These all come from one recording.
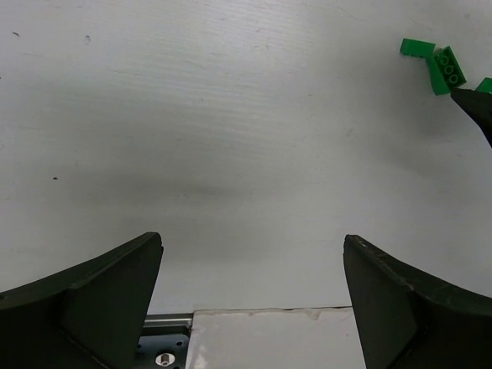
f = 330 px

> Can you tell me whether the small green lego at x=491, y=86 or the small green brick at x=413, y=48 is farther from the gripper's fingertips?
The small green lego.
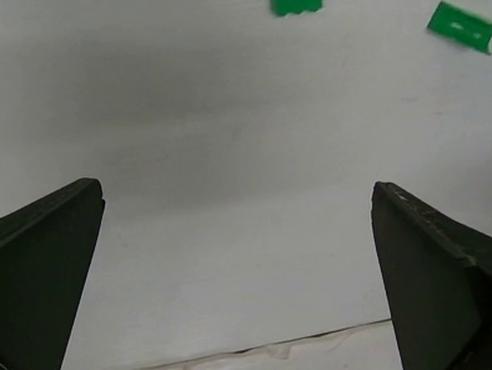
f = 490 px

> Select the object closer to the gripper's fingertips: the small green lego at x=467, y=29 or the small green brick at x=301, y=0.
The small green brick.
